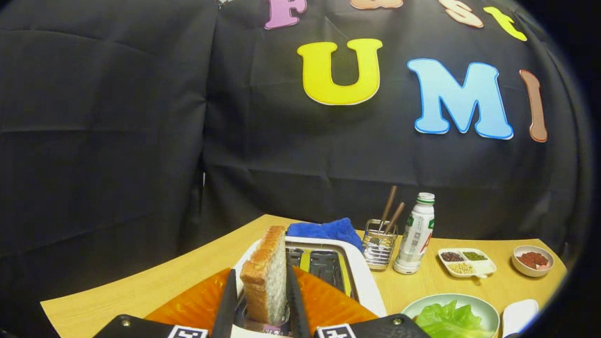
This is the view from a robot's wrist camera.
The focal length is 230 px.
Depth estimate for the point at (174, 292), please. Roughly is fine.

Approx. 30 cm

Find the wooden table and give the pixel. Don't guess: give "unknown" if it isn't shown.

(139, 291)

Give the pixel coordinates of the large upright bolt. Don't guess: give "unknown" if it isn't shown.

unknown

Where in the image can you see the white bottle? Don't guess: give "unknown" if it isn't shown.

(414, 234)

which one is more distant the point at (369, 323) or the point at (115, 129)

The point at (115, 129)

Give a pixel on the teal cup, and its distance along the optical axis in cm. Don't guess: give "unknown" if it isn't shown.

unknown

